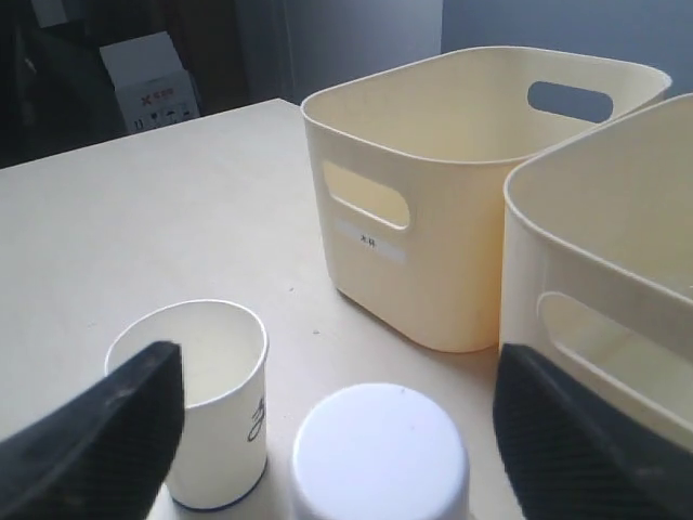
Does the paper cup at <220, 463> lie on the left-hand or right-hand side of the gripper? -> Left
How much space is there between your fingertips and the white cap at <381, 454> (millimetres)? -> About 18 millimetres
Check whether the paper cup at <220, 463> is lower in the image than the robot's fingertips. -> Yes
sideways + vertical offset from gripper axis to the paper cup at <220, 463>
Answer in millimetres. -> Left by 57 millimetres, then down by 115 millimetres
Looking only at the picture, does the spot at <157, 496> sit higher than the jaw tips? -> No
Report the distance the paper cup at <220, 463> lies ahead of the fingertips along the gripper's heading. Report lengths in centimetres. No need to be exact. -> About 10 centimetres
